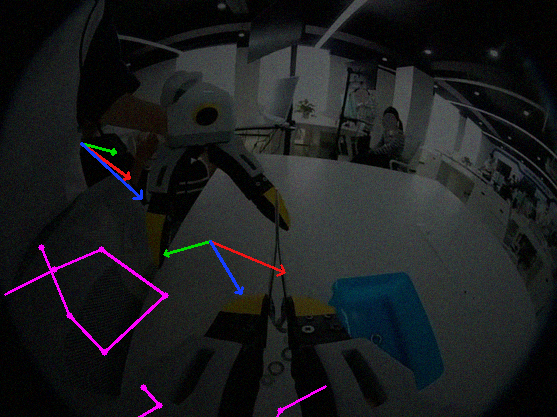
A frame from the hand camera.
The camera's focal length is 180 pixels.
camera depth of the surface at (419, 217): 43 cm
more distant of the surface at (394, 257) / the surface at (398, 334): the surface at (394, 257)
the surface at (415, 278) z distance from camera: 25 cm
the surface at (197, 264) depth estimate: 26 cm
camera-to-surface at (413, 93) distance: 249 cm
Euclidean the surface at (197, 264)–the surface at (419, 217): 58 cm
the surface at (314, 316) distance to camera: 8 cm
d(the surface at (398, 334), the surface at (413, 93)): 447 cm
